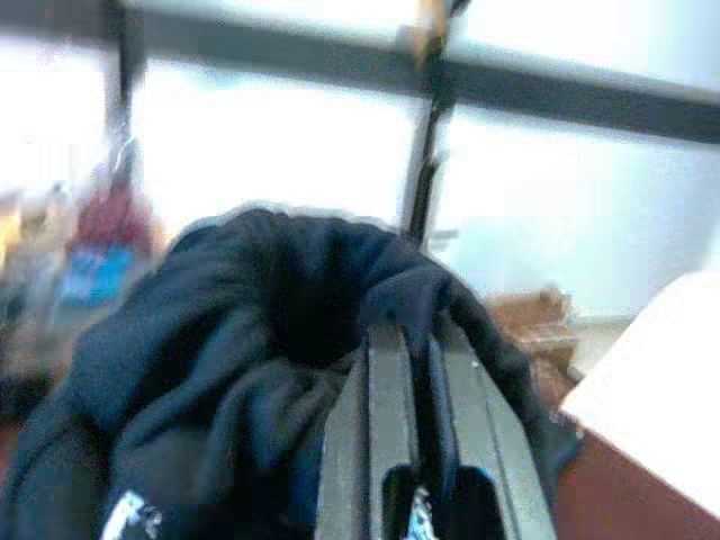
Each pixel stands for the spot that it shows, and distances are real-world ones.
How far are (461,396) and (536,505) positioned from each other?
0.018m

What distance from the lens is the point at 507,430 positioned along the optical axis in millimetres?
69

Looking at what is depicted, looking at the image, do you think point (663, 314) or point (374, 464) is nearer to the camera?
point (374, 464)

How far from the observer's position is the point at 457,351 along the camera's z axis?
8.4cm

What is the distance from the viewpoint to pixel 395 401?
7.4 cm

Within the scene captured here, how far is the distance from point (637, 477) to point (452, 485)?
1.743 ft

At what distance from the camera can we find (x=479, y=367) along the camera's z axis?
0.265 feet

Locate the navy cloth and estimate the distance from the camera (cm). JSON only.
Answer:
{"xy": [258, 325], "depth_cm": 11.5}

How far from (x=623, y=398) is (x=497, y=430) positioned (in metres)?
1.037

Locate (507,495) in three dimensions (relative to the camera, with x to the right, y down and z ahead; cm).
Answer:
(2.0, 3.2, 6.3)

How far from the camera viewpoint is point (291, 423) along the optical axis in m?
0.096

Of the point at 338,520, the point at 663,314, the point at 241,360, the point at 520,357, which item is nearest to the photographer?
the point at 338,520

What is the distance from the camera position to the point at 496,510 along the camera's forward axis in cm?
6.2

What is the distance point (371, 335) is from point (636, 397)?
1037 mm

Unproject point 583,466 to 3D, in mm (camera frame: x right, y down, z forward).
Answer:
(231, 211, 474)

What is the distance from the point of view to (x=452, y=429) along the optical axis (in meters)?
0.070

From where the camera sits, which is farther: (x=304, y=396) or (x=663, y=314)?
(x=663, y=314)

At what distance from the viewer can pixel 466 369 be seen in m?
0.079
